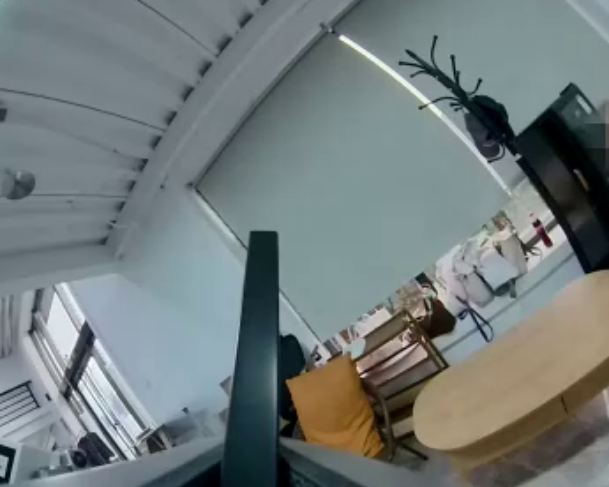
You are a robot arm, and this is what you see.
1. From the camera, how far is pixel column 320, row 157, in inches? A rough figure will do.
approximately 79 in
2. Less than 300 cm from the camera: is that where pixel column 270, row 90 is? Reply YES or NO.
YES
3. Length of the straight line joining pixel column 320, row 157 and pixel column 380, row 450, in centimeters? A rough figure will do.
approximately 186 cm
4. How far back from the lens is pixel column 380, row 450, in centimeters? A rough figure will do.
approximately 94 cm
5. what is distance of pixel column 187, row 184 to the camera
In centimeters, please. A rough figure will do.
approximately 231 cm
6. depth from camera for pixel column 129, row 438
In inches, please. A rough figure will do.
approximately 119 in
